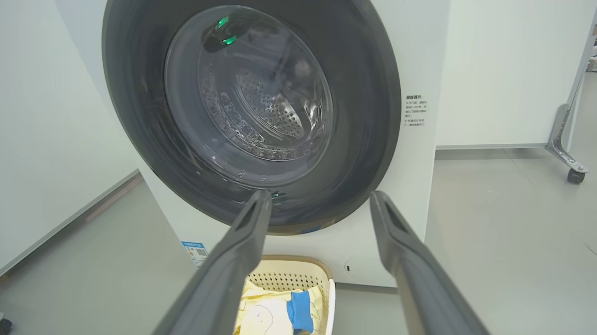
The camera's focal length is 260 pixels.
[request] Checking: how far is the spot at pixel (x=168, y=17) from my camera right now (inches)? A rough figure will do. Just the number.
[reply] 13
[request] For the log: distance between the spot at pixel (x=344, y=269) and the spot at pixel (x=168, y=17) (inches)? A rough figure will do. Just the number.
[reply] 21
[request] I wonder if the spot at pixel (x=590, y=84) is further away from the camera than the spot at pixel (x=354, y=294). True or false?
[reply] true
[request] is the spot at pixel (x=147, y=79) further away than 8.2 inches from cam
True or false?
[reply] true
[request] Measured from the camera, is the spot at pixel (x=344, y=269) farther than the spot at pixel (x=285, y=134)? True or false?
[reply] true
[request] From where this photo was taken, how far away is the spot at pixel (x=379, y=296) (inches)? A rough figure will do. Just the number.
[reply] 22
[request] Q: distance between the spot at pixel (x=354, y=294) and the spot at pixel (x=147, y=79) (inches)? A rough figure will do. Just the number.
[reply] 23
